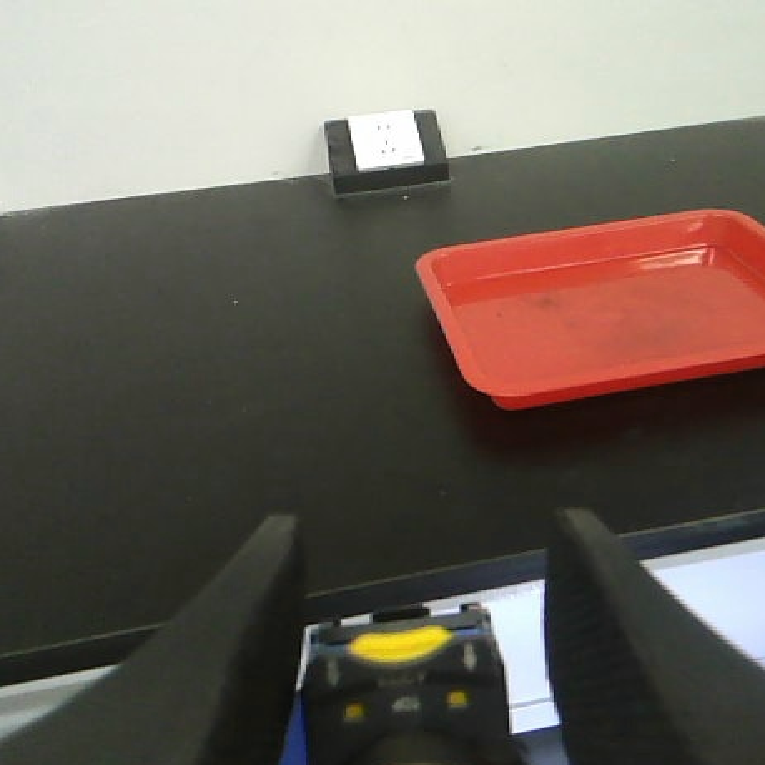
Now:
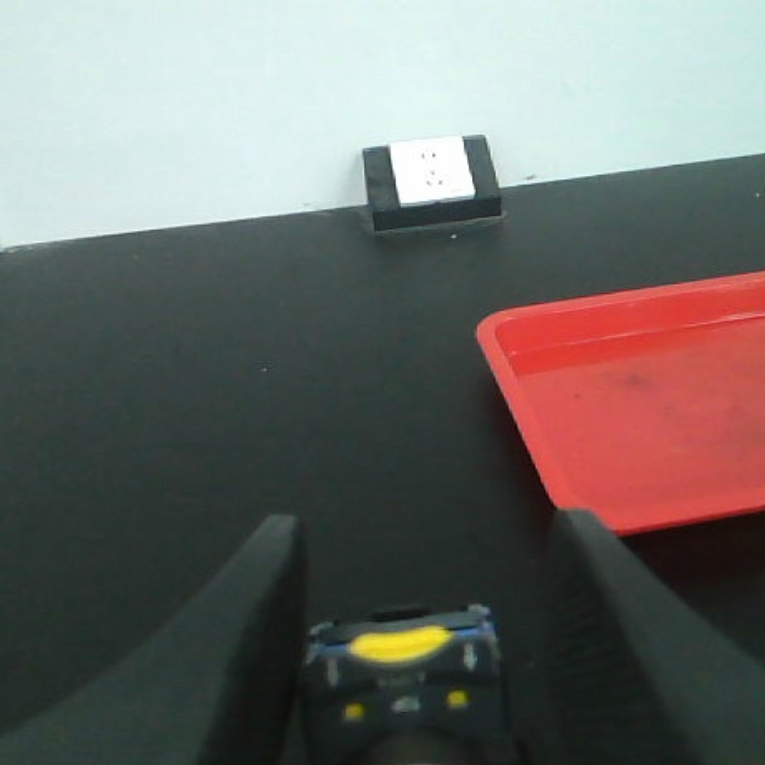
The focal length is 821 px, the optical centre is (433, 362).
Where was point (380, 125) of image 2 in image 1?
[339, 102]
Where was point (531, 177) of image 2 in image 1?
[477, 148]
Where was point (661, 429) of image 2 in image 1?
[563, 336]
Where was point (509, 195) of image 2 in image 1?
[457, 163]
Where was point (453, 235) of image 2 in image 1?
[404, 196]
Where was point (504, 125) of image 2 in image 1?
[451, 102]
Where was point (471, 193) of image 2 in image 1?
[421, 160]
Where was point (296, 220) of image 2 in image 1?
[266, 187]
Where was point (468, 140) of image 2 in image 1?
[418, 114]
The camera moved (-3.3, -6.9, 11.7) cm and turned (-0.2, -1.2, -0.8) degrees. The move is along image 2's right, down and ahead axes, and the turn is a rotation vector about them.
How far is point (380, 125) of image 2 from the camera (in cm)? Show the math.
Match in image 1: (339, 102)
Lens distortion: small
Corrected for the turn = (339, 102) rotated by (0.2, 1.2, 0.8) degrees = (360, 98)
Disparity in y = 98 - 125 = -27 px
Pixels from centre = 98 - 362 = -264 px
Depth = (focal length * move down - pixels from centre * move ahead) / disparity = (821 * (-6.9) - (-264) * 11.7) / (-27) = (-5664.9 - (-3088.8)) / (-27) = -2576.1 / (-27) = 95.4 cm
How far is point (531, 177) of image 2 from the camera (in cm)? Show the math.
Match in image 1: (477, 148)
Lens distortion: small
Corrected for the turn = (477, 148) rotated by (0.2, 1.2, 0.8) degrees = (497, 145)
Disparity in x = 497 - 531 = -34 px
Pixels from centre = 497 - 433 = 64 px
Depth = (focal length * move right - pixels from centre * move ahead) / disparity = (821 * (-3.3) - 64 * 11.7) / (-34) = (-2709.3 - 748.8) / (-34) = -3458.1 / (-34) = 101.7 cm
